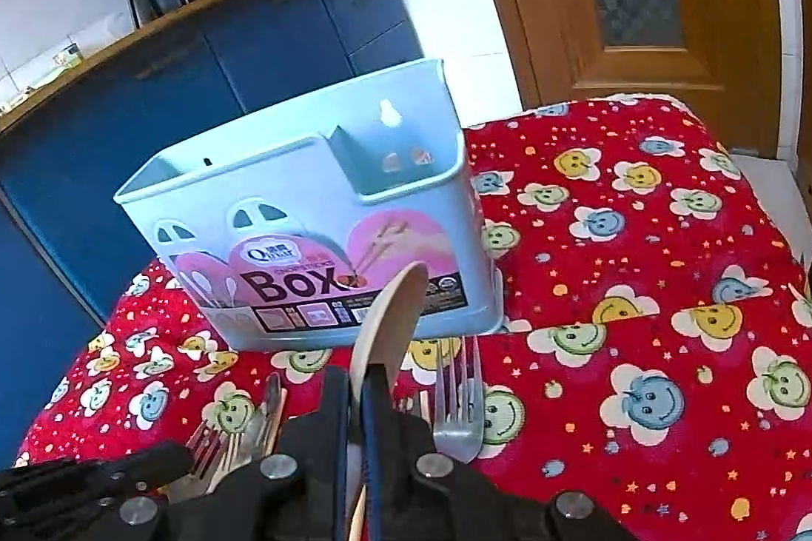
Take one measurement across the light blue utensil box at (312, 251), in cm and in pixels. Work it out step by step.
Physical span ≈ 14.2 cm
Opposite edges: (271, 107), (340, 345)
Span in pixels = √((340 - 271)² + (345 - 107)²) = 248 px
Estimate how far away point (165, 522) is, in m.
0.060
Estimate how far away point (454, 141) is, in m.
0.224
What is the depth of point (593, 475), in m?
0.151
